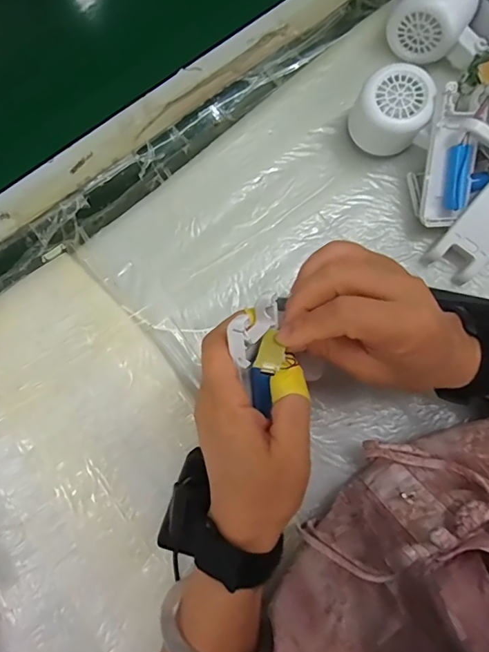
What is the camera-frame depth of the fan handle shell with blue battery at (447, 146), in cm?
35.1
